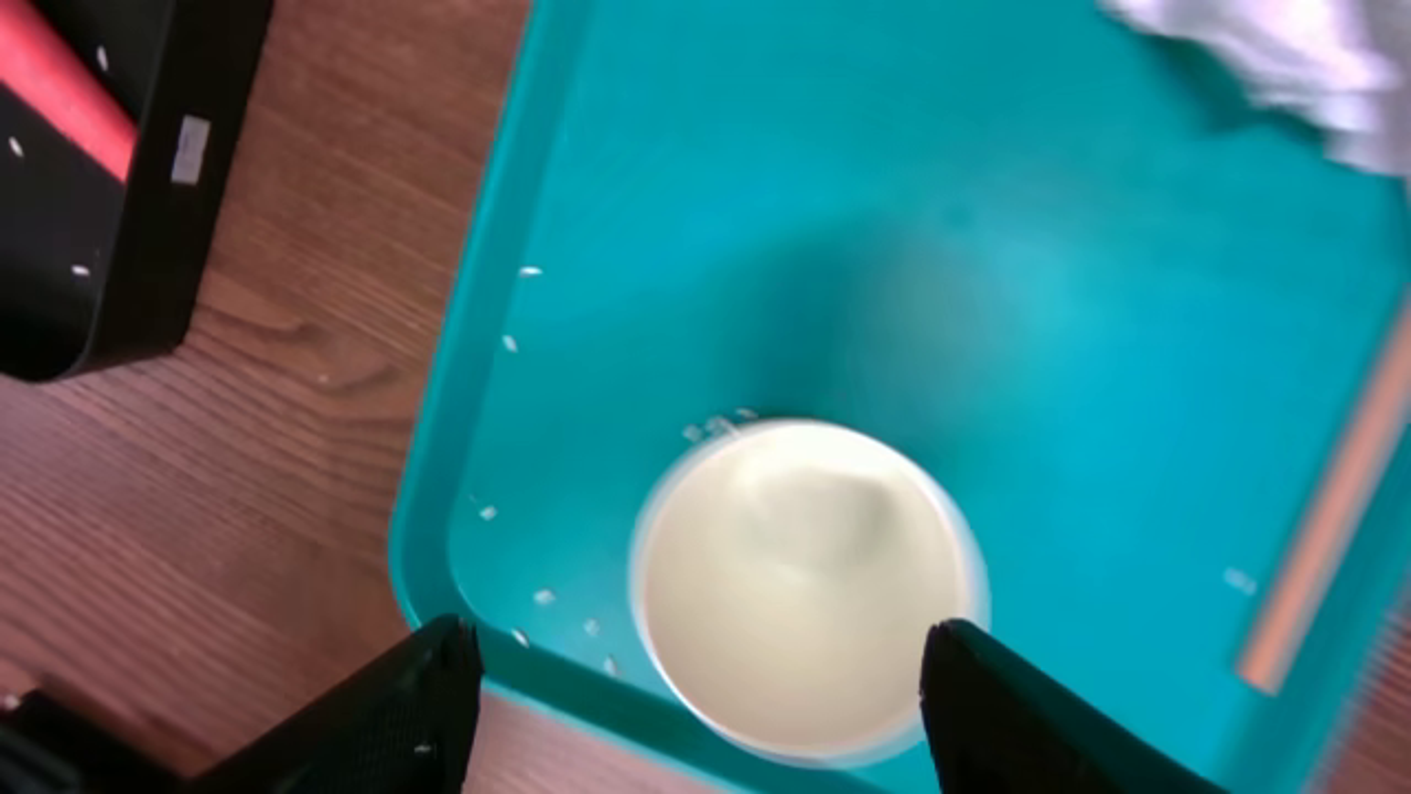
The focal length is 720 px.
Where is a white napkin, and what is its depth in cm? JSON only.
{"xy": [1315, 54], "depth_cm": 18.6}
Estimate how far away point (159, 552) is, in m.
0.29
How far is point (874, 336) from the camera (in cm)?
23.5
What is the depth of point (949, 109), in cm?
22.5
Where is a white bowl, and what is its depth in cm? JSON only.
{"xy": [805, 554], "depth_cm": 24.1}
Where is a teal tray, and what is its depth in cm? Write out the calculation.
Location: (929, 221)
Edge pixels: (428, 395), (1354, 395)
Size in pixels = 1354 - 428 = 926 px
Actual size ≈ 29.3 cm
Distance = focal length * actual size / size in pixels = 720 * 29.3 / 926 = 22.8 cm
